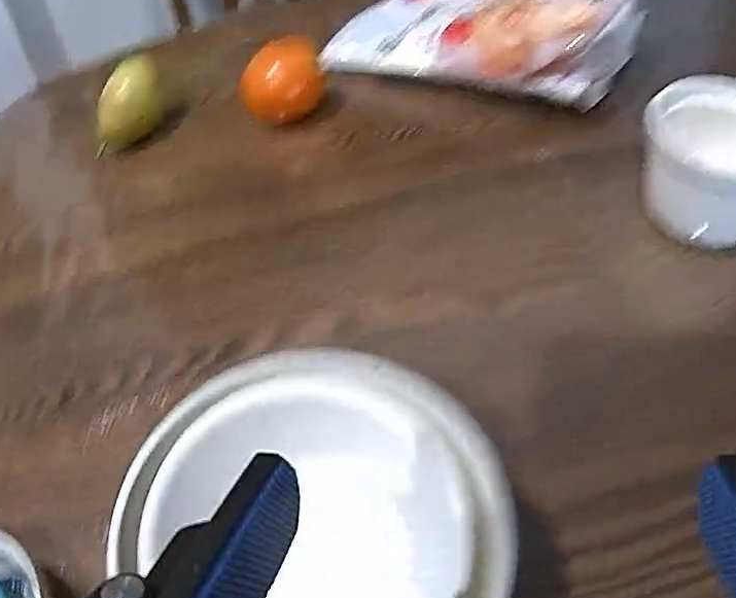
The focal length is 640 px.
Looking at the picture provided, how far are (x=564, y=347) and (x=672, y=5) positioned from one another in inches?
15.66

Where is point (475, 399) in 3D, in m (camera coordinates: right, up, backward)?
(0.047, -0.045, -0.279)

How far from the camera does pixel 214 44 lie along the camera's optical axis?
55.5 centimetres

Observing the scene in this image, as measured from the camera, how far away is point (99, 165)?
461 millimetres

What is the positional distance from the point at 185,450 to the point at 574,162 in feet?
0.909

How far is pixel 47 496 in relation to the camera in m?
0.288

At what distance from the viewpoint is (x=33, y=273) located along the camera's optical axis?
0.398 meters

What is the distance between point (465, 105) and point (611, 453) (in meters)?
0.267

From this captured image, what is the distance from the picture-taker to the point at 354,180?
1.274ft

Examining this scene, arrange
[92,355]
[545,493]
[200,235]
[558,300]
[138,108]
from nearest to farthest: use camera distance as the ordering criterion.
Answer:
[545,493], [558,300], [92,355], [200,235], [138,108]

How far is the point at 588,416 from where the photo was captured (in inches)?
10.30

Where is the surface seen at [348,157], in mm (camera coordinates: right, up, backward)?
(-14, 91, -404)

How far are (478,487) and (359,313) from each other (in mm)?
143

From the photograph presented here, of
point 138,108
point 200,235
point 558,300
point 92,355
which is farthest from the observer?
point 138,108

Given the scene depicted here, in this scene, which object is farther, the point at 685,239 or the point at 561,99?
the point at 561,99

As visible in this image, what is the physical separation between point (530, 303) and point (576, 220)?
0.064 meters

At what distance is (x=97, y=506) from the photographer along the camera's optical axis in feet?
0.916

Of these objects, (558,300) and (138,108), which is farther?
(138,108)

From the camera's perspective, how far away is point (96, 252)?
39.5 centimetres

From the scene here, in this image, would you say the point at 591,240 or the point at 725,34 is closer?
the point at 591,240

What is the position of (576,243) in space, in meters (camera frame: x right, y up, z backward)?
(0.111, 0.030, -0.324)

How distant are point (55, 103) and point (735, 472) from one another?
639 mm

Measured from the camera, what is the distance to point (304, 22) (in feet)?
1.797
